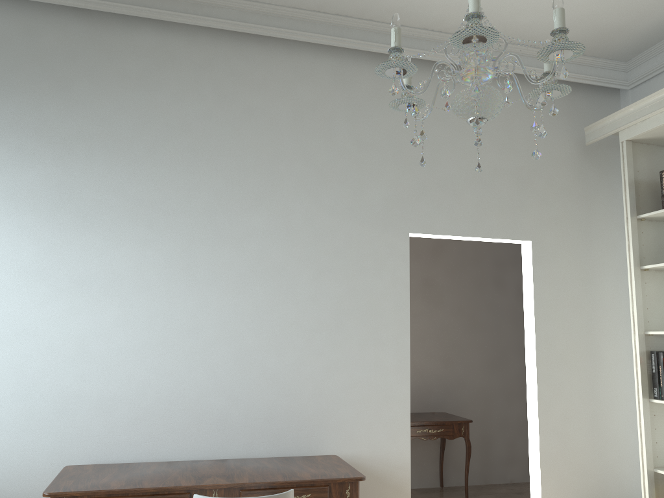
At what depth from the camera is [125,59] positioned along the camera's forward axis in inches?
134

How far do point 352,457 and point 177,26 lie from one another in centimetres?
280

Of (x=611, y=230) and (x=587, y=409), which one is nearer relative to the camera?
(x=587, y=409)

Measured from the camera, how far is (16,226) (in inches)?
123

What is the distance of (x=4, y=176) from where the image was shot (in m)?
3.13

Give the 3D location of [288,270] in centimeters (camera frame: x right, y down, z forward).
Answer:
(-26, 13, 347)

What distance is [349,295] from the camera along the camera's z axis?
3.55 m

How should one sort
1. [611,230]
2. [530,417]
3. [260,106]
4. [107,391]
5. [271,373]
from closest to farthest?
[107,391] → [271,373] → [260,106] → [530,417] → [611,230]

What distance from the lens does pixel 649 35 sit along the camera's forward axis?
3.82 metres

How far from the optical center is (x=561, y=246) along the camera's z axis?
4.01 metres

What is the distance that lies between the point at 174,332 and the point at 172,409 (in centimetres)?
42

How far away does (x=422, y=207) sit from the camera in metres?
3.77

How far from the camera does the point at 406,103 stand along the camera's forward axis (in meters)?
1.90

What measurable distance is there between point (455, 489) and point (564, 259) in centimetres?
243

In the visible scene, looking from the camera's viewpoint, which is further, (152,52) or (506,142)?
(506,142)

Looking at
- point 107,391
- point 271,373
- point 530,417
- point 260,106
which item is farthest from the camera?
point 530,417

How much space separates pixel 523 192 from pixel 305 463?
232cm

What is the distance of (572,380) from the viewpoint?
12.7 ft

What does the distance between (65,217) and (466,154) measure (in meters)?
2.55

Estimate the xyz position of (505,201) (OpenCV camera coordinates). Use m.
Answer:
(1.19, -0.33, 3.94)

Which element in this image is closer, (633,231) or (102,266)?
(102,266)

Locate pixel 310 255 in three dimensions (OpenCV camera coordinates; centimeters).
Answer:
(-13, 4, 352)

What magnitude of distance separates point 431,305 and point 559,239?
66.2 inches
